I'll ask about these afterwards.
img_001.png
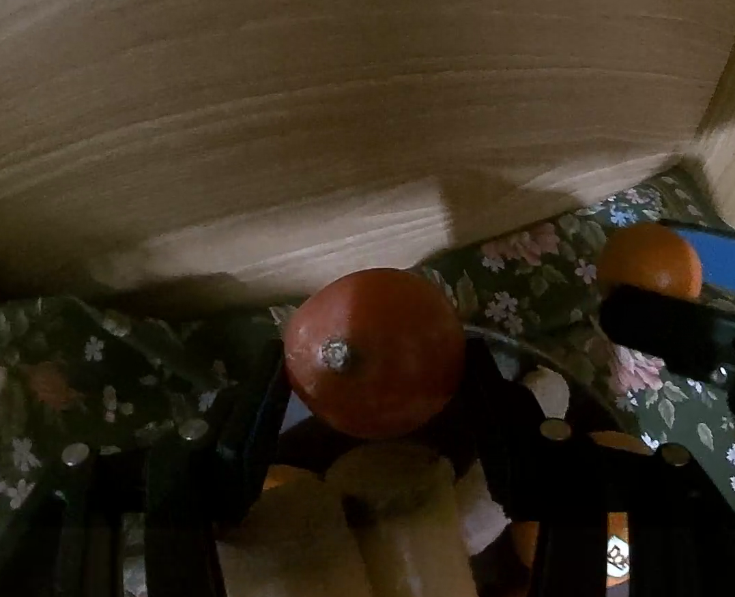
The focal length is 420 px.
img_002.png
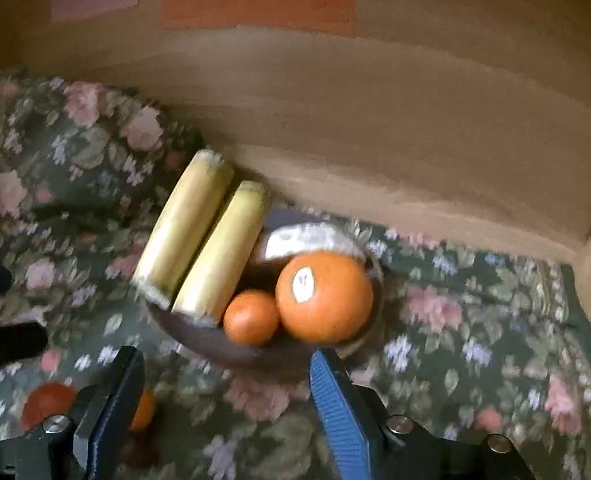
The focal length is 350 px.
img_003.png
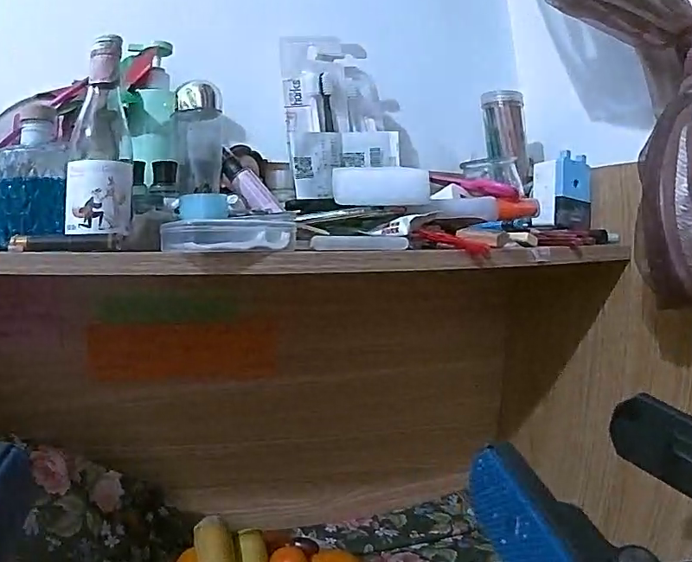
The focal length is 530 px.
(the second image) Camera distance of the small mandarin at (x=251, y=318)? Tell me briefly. 22 cm, roughly.
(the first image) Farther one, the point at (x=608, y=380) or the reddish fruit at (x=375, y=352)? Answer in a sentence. It's the point at (x=608, y=380).
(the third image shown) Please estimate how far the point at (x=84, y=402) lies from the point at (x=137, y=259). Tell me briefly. roughly 27 cm
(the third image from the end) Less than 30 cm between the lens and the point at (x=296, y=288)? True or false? true
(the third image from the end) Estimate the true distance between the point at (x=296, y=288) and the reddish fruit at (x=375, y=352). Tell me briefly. 12 cm
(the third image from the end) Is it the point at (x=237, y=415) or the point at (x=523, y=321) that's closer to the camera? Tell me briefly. The point at (x=237, y=415), by the look of it.
